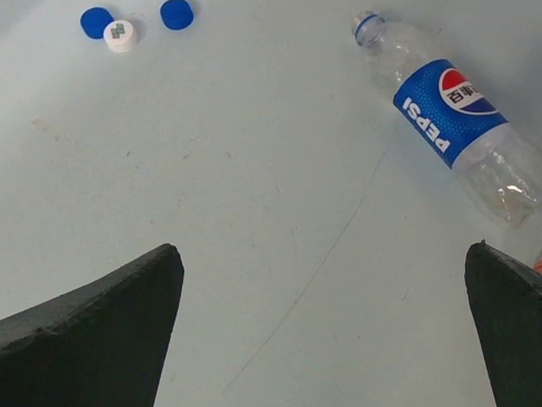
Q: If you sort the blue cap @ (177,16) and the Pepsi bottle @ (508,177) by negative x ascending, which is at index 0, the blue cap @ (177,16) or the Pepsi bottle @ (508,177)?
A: the Pepsi bottle
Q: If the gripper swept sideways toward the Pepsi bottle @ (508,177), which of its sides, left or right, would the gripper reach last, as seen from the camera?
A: right
